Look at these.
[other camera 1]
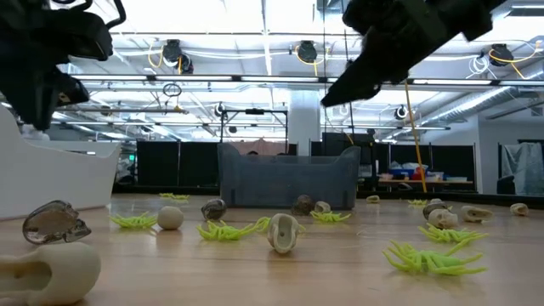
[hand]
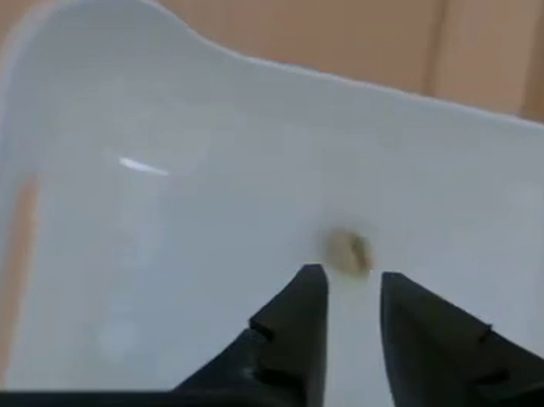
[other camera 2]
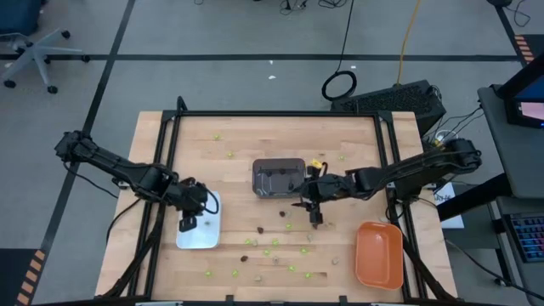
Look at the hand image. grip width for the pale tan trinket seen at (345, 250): 19 millimeters.
